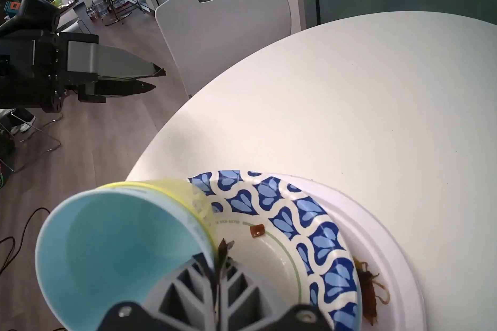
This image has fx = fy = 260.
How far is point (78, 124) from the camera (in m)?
2.25
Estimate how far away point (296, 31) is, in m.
1.05
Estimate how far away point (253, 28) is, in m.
0.85
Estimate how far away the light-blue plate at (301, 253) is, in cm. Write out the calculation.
Physical size ≈ 14.8 cm
Edge pixels: (206, 172), (360, 301)
Apparent size = √((360 − 206)² + (301 − 172)²) = 201 px
Depth = focal length × physical size / apparent size = 260 × 14.8 / 201 = 19.1 cm
